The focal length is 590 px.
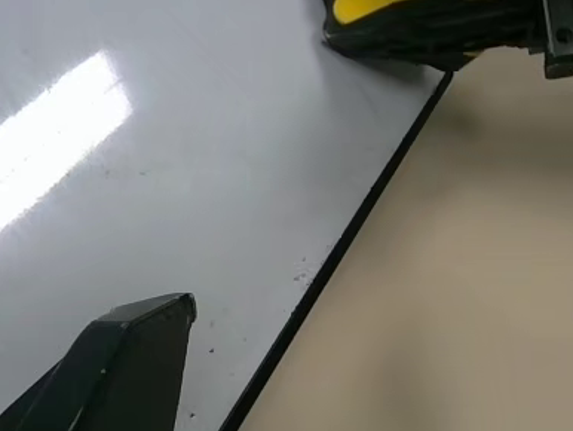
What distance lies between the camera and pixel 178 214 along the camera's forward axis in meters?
0.171

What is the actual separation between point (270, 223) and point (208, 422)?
0.213 feet

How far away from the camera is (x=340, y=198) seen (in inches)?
8.24

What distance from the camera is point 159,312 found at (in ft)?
0.287

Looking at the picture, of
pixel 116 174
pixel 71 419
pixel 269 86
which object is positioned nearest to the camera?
pixel 71 419

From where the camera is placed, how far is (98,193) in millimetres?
160

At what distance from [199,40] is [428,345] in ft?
0.407

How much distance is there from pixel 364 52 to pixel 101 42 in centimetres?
10.0

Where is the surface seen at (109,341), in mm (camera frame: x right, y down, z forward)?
(-22, 16, 74)

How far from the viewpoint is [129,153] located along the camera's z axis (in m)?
0.169

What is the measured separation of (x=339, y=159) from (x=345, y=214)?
0.021 m

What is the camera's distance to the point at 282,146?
0.203 metres

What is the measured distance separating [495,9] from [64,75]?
0.143 metres

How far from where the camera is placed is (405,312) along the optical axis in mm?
195

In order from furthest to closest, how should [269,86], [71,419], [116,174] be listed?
1. [269,86]
2. [116,174]
3. [71,419]

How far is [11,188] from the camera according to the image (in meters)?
0.149

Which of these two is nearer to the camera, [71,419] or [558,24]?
[71,419]

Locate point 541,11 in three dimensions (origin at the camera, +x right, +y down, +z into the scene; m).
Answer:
(0.085, -0.068, 0.193)

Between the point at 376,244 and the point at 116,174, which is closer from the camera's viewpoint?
the point at 116,174

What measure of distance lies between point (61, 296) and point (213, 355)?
4.2 centimetres

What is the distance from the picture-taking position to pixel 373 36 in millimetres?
217

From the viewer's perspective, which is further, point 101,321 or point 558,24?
point 558,24

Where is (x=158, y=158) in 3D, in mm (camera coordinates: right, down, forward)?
(-36, -16, 174)
